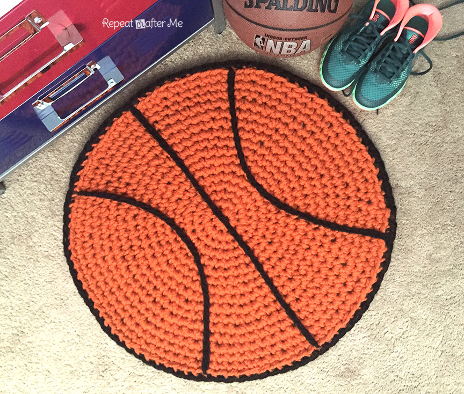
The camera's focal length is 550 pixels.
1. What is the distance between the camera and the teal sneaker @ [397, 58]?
Approximately 1.117 m
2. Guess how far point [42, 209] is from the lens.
Approximately 1.179 m
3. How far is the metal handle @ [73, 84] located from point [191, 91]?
Approximately 0.255 m
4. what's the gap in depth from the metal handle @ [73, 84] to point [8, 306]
Approximately 0.189 m
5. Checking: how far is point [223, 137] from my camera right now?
Approximately 1.143 m
